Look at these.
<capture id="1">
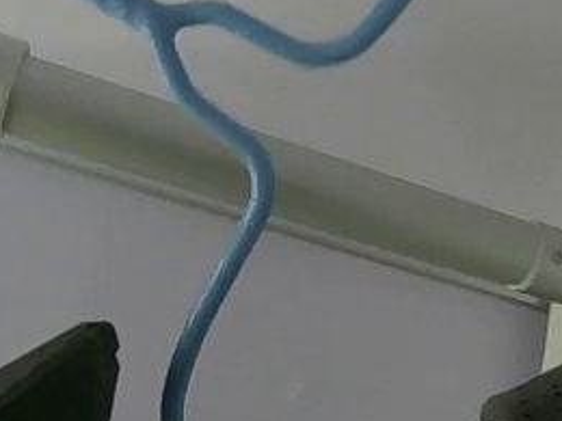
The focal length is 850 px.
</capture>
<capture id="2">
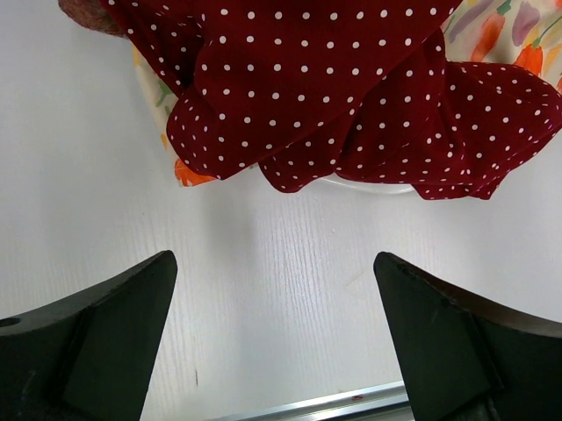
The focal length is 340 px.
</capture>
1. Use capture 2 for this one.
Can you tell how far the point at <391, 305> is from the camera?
It's about 5.1 in away.
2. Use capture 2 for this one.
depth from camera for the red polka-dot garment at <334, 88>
6.1 in, roughly.
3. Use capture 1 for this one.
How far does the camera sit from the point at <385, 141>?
30.5 in.
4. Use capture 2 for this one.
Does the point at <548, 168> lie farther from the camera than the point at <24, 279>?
Yes
